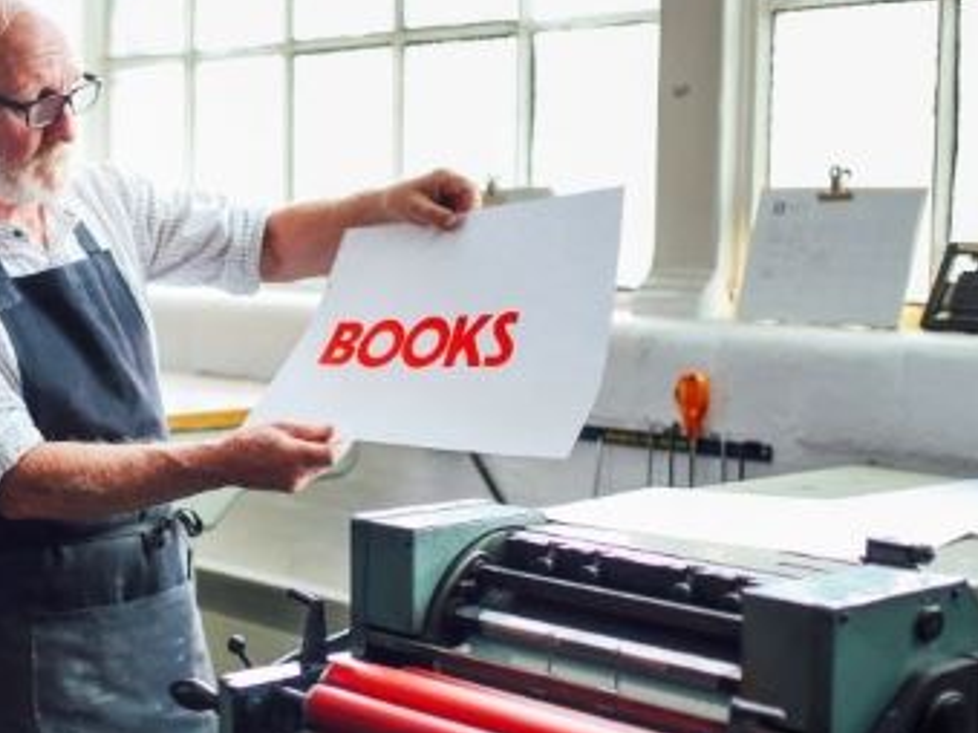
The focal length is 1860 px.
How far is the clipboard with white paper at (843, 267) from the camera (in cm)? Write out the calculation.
Opposite edges: (746, 255), (915, 255)
Actual size: about 25.1 cm
Apparent size = 915 - 746 = 169 px
Distance from the camera = focal length * actual size / apparent size = 1860 * 25.1 / 169 = 276.2 cm
